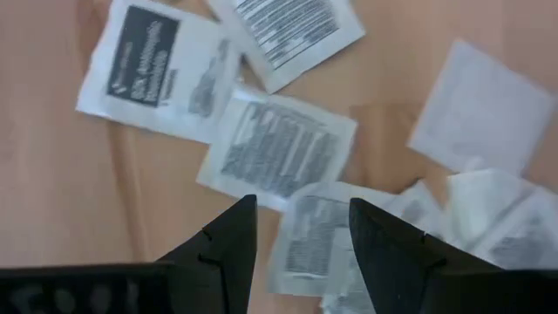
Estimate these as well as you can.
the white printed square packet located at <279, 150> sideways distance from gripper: left: 1 centimeter
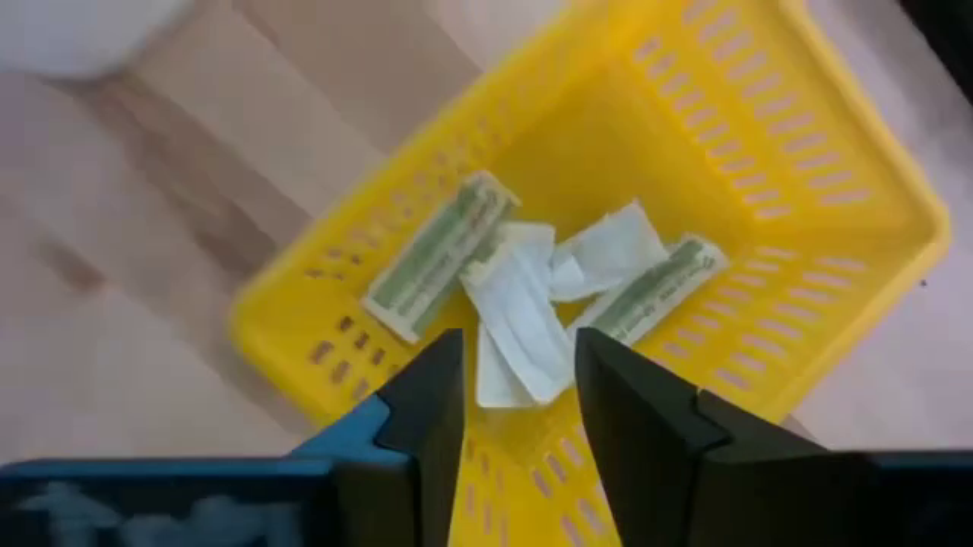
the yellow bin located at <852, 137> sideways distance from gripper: right: 9 centimeters
